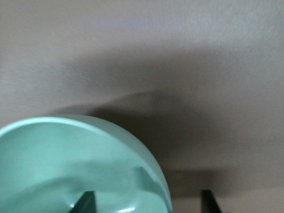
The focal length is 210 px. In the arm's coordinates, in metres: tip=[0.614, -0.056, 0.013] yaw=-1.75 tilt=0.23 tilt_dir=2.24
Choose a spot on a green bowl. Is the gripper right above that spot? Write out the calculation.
Green bowl: at (63, 167)
Going straight down, the gripper lands at: (151, 186)
Gap right in the image ≈ -0.078 m
Gap up in the image ≈ 0.013 m
Image right, in the arm's axes = (cos(yaw), sin(yaw)) = (cos(-1.75), sin(-1.75)) = (-0.178, -0.984)
Image up, in the arm's axes = (-sin(yaw), cos(yaw)) = (0.984, -0.178)
Move = gap right × image right + gap up × image up = -0.078 × (-0.178, -0.984) + 0.013 × (0.984, -0.178) = (0.027, 0.074) m
New position = tip + move = (0.614, -0.056) + (0.027, 0.074) = (0.641, 0.018) m
Distance to move = √(0.027² + 0.074²) = 0.079 m
Lined up (within 0.02 m)? 0.079 ≥ 0.02, so no
